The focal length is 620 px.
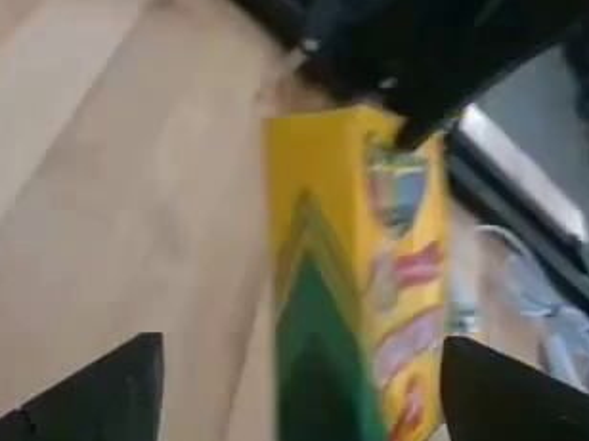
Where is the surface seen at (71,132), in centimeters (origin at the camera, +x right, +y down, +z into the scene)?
(-11.4, -4.5, 31.2)

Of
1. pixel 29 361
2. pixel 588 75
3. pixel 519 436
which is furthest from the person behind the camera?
pixel 588 75

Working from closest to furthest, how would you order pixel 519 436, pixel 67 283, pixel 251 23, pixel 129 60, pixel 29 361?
1. pixel 519 436
2. pixel 29 361
3. pixel 67 283
4. pixel 129 60
5. pixel 251 23

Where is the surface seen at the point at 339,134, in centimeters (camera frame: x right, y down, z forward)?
(1.1, -2.1, 15.3)

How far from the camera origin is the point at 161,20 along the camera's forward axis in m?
0.403

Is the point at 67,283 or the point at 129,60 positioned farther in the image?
the point at 129,60

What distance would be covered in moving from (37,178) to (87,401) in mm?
236

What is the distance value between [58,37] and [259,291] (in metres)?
0.178

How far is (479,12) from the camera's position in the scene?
167mm

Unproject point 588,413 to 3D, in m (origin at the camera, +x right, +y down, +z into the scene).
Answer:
(0.036, 0.024, 0.077)

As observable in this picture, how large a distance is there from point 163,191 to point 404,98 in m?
0.186

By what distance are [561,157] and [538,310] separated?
11.139ft

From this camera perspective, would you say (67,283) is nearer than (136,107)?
Yes

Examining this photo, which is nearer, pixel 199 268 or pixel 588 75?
pixel 199 268

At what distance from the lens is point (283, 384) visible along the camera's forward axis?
6.36 inches

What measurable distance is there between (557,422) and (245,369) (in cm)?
25.8

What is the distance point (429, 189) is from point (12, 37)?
0.233 meters

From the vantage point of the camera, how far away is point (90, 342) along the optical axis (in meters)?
0.265

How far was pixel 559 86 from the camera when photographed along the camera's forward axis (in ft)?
14.250

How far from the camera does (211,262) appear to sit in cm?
33.7

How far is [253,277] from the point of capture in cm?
35.3

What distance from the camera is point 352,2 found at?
0.534m

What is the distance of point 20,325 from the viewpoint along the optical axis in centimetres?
24.7
